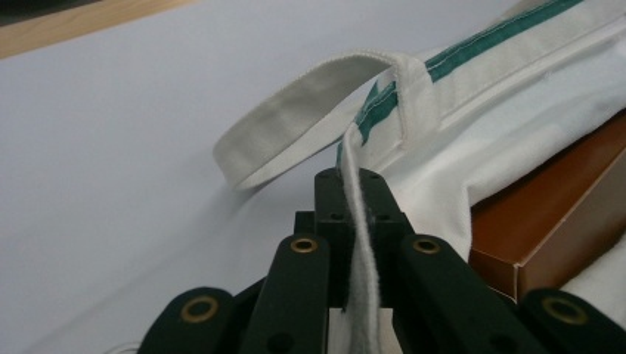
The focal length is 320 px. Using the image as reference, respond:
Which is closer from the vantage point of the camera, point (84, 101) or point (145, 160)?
point (145, 160)

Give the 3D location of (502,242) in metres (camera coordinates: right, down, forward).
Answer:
(0.066, 0.023, 0.111)

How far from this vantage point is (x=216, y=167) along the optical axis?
0.216 metres

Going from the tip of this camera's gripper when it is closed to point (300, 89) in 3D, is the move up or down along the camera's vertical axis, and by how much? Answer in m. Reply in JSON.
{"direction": "up", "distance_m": 0.044}

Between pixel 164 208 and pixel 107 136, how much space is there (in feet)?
0.259

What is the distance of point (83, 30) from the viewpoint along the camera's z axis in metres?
0.316

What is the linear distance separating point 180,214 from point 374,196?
14.5cm

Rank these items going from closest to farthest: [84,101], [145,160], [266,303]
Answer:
1. [266,303]
2. [145,160]
3. [84,101]

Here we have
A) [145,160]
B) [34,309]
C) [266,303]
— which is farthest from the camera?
[145,160]

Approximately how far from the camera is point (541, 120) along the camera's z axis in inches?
5.75

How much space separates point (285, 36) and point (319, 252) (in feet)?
0.915

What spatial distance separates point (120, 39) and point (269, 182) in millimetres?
211

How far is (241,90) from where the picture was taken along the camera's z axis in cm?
25.9

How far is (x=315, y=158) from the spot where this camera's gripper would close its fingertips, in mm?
112

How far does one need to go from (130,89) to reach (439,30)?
0.959ft

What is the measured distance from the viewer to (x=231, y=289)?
17.1 cm

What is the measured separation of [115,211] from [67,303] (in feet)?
0.176

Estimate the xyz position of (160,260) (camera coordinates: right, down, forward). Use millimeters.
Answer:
(-86, 47, 179)

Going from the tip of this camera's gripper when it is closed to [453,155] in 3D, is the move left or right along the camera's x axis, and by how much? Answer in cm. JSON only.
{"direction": "right", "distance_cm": 4.7}

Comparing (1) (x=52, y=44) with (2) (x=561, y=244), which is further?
(1) (x=52, y=44)

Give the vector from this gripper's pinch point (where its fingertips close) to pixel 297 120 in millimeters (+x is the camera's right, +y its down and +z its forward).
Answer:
(-17, -33, 32)

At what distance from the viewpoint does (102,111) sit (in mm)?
239

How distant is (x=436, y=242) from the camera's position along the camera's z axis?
2.90 inches

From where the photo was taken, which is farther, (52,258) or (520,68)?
(52,258)

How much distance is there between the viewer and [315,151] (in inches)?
8.78

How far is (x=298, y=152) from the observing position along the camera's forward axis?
217 mm

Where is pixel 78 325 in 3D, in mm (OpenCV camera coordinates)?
(-117, 74, 158)
